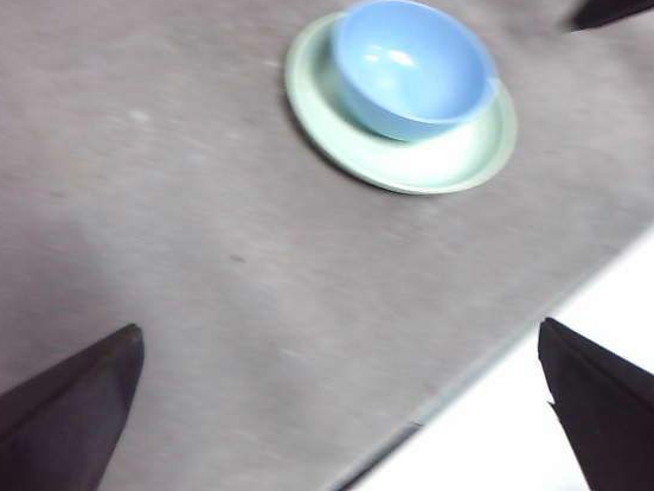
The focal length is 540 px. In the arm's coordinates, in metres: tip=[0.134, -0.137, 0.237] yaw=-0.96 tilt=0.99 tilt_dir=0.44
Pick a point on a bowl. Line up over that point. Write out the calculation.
Bowl: at (411, 64)
Spot straight below the gripper: (246, 484)
Gap right in the picture ≈ 0.111 m
Gap up in the picture ≈ 0.338 m
Picture right, in the arm's axes = (cos(yaw), sin(yaw)) = (cos(-0.96), sin(-0.96)) = (0.574, -0.819)
Picture up, in the arm's axes = (-sin(yaw), cos(yaw)) = (0.819, 0.574)
Move = gap right × picture right + gap up × picture up = 0.111 × (0.574, -0.819) + 0.338 × (0.819, 0.574) = (0.341, 0.103) m
Goal = tip + move = (0.134, -0.137) + (0.341, 0.103) = (0.475, -0.034) m
Distance to move = √(0.341² + 0.103²) = 0.356 m
Lined up already (within 0.02 m)? 0.356 ≥ 0.02, so no
